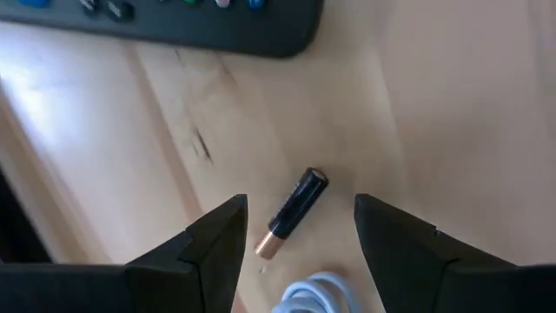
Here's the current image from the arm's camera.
Please provide the x, y, z coordinates, in m, of the dark remote in a frame centered at the closed fingertips of the gripper and aligned with the camera (x right, y down, z forward).
(-0.044, -0.066, -0.013)
Compute the position of the small dark battery relative to the camera in m. Axis convention: x right, y down, z forward.
(0.005, 0.022, 0.115)
